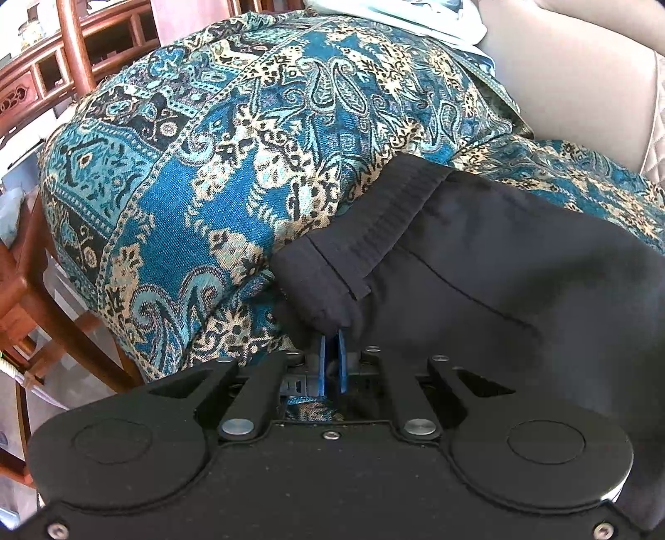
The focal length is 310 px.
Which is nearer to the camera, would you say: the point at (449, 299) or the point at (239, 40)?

point at (449, 299)

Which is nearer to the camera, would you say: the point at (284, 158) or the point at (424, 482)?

point at (424, 482)

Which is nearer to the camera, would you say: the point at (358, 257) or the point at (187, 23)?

point at (358, 257)

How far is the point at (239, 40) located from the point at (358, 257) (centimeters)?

25.0

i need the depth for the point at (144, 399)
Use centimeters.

6.2

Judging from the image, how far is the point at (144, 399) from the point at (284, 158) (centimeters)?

18.5

